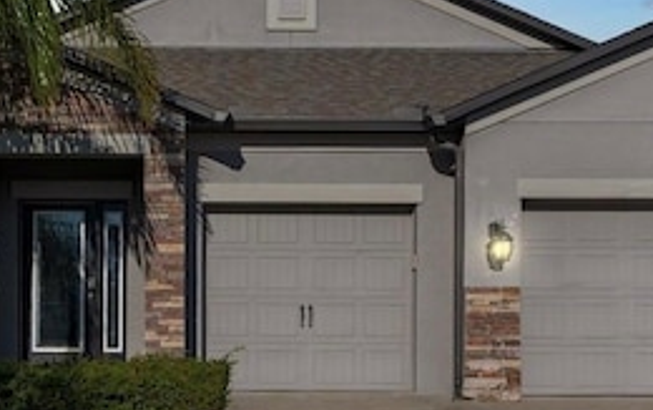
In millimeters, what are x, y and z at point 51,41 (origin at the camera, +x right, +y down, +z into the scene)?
(-2466, -1464, 12785)

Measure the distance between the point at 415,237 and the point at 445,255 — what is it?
16.5 inches

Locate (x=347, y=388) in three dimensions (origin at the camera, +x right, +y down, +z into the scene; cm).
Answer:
(26, 220, 1733)

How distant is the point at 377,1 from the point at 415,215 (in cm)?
387

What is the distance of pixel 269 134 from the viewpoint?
17.1m

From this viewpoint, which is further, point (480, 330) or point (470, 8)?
point (470, 8)

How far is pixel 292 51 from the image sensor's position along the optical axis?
1955 cm

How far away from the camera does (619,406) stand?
16.3 m

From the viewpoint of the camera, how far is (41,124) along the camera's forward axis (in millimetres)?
16145

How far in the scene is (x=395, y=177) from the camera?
17.2 meters

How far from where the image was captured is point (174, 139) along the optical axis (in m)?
16.2

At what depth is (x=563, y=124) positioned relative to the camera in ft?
55.3

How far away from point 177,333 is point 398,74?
4.77 metres

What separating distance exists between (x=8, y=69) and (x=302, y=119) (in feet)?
11.2

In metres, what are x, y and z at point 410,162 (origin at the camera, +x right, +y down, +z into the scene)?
(1.01, -0.51, 17.18)

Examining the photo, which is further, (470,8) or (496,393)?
(470,8)

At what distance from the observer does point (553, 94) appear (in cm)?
1680

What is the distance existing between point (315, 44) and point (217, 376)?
9.14m

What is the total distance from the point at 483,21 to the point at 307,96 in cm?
370

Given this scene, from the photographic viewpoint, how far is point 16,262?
18107 mm
